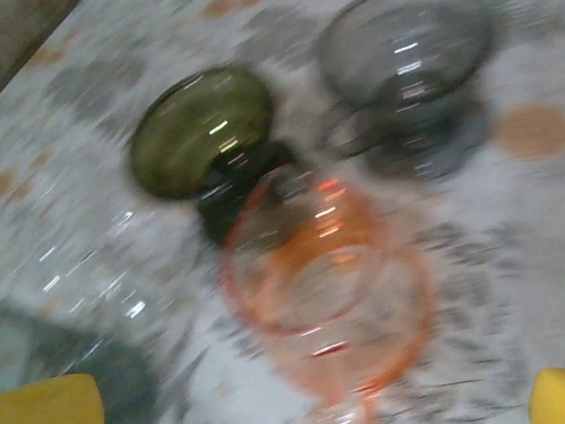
Input: How far away from the viewer does the spot at 83,126 sit? (in cm) Number only.
Output: 48.2
Input: Depth to the spot at 281,118, please. (in cm) Number only.
Output: 37.1
Input: From the camera, how far is the spot at 521,222? (in cm) Number only.
Output: 24.9
